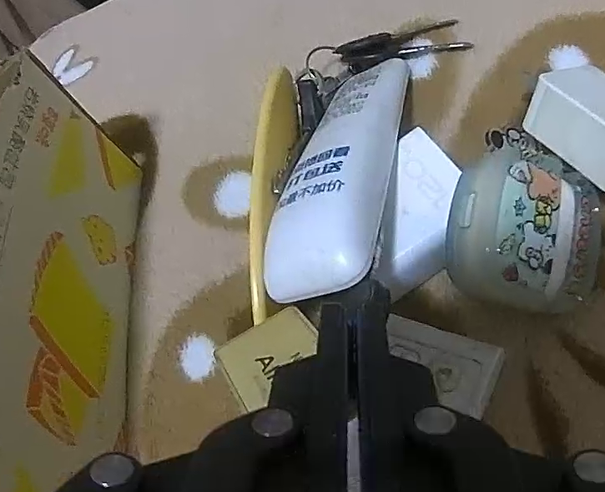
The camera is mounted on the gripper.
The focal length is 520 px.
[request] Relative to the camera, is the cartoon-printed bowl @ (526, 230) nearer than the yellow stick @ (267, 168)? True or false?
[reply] True.
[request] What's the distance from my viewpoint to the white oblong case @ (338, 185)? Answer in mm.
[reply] 173 millimetres.
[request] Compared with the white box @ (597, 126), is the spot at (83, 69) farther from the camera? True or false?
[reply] True.
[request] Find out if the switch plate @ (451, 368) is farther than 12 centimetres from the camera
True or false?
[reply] True.
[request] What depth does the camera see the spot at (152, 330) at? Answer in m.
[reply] 0.247 metres.
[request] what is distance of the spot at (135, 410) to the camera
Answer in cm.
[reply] 23.1 centimetres.
